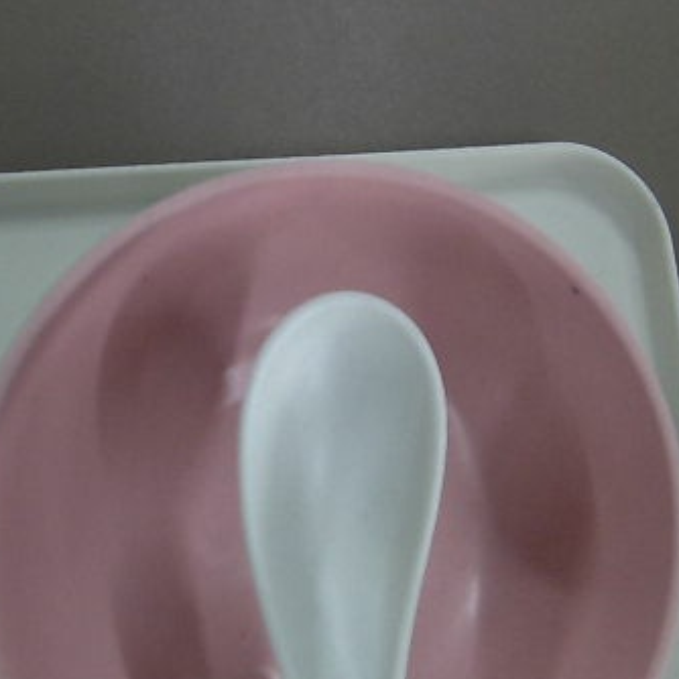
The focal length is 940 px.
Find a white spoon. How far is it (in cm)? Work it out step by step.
Pixel: (344, 409)
Opposite edges: (255, 574), (421, 574)
Span in pixels = 421 - 255 = 166 px
Physical span ≈ 2.8 cm
Depth = focal length × physical span / span in pixels = 940 × 2.8 / 166 = 15.9 cm
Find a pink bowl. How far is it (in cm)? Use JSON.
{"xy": [122, 661], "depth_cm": 20.0}
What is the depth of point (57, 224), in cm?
27.1
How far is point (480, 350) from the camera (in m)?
0.212
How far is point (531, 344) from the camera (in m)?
0.203
